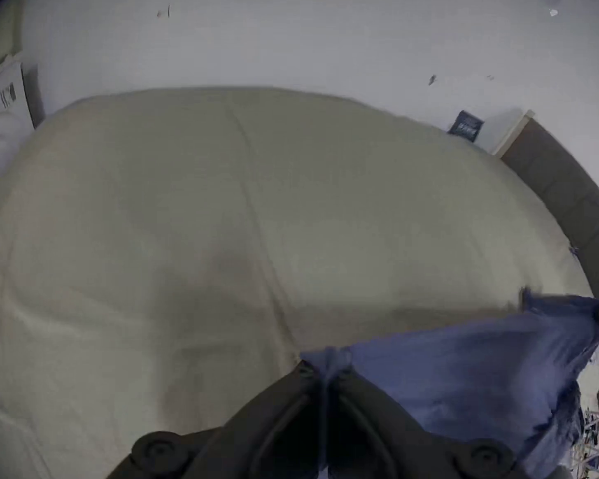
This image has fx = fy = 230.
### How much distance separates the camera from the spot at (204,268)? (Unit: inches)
9.6in

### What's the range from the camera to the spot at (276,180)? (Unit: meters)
0.352m

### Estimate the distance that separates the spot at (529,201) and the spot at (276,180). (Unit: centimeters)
98.0cm

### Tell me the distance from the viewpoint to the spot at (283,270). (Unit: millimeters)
260mm

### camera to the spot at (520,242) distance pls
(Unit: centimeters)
42.6cm

